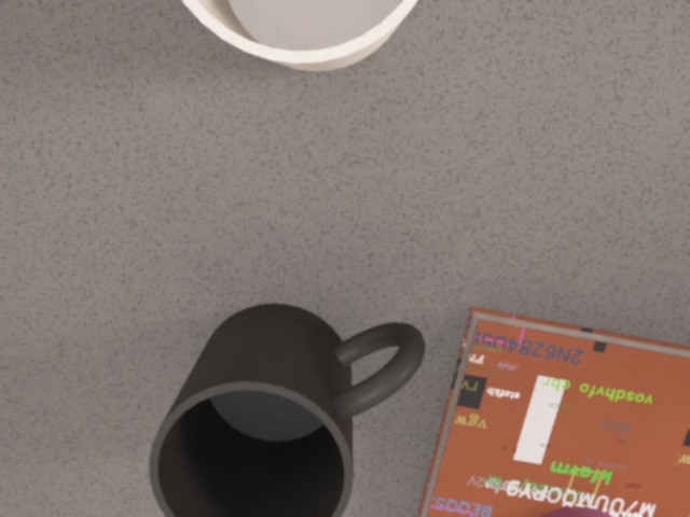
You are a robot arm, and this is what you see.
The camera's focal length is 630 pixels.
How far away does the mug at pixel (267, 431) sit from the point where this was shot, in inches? It's roughly 11.6 in from the lens.
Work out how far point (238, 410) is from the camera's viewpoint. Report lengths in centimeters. It's 29.1 cm away.
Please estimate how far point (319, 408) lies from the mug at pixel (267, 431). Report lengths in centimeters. Straight line: 9.5 cm.
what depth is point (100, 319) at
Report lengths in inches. 11.2 in or so.
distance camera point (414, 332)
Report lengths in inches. It's about 9.3 in away.
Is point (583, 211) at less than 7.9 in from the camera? No
